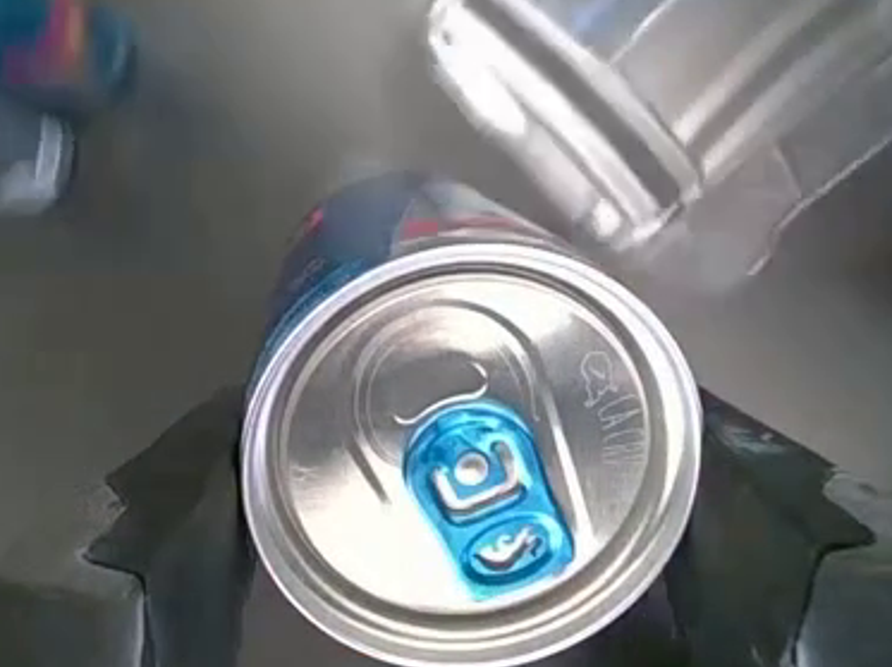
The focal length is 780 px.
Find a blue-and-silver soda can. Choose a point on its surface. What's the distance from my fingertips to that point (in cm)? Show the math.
Where the fingertips would meet: pixel (425, 422), depth ~ 10.9 cm
Blue-and-silver soda can: pixel (472, 438), depth ~ 8.4 cm
Ahead = object depth - fingertip depth = 8.4 - 10.9 = -2.5 cm
Right of the fingertips ~ 0.3 cm
Down from the fingertips ~ -0.2 cm
Distance = sqrt(ahead**2 + right**2 + down**2) = sqrt((-2.5)**2 + 0.3**2 + (-0.2)**2) = 2.5 cm
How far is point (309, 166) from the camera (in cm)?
36.4
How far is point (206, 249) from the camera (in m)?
0.368
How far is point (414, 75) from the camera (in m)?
0.359
